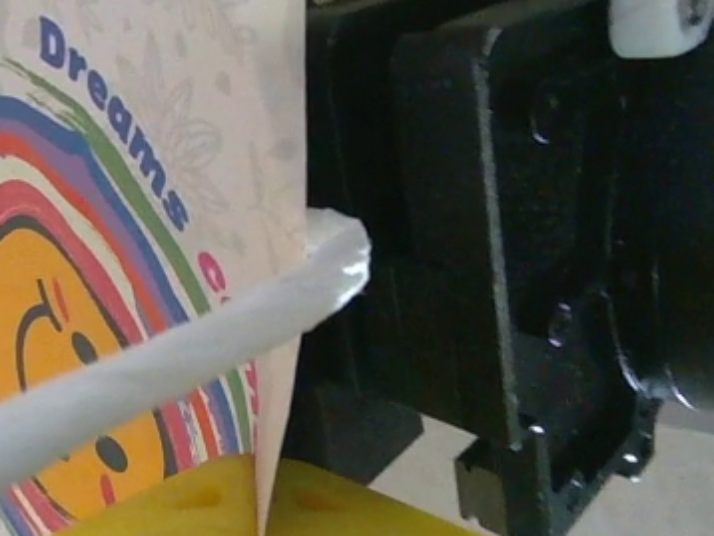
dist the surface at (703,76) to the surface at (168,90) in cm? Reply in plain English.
The estimated distance from the surface at (168,90) to the surface at (703,76) is 5.8 centimeters.
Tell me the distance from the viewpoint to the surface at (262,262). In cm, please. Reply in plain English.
The depth at the surface at (262,262) is 8.5 centimeters.
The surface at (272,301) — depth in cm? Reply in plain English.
Measured from the camera, the surface at (272,301) is 7.1 centimeters away.
